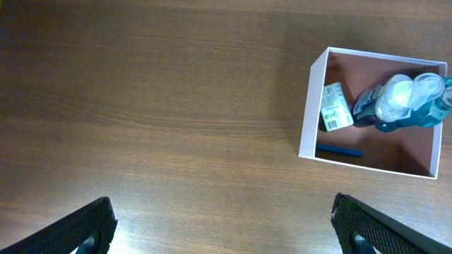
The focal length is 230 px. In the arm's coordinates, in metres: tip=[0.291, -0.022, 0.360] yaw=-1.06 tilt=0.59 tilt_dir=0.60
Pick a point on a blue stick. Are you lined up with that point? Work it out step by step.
Blue stick: at (339, 149)
Where the gripper would land: (236, 167)
Error right in the image ≈ 0.200 m
Error up in the image ≈ 0.038 m
Image right, in the arm's axes = (cos(yaw), sin(yaw)) = (cos(-1.06), sin(-1.06)) = (0.489, -0.872)
Image up, in the arm's axes = (-sin(yaw), cos(yaw)) = (0.872, 0.489)
Move = error right · image right + error up · image up = 0.200 · (0.489, -0.872) + 0.038 · (0.872, 0.489) = (0.131, -0.156) m
New position = tip + move = (0.291, -0.022) + (0.131, -0.156) = (0.422, -0.178) m
Distance to move = √(0.131² + (-0.156)²) = 0.204 m
Lined up (within 0.02 m)? 0.204 ≥ 0.02, so no
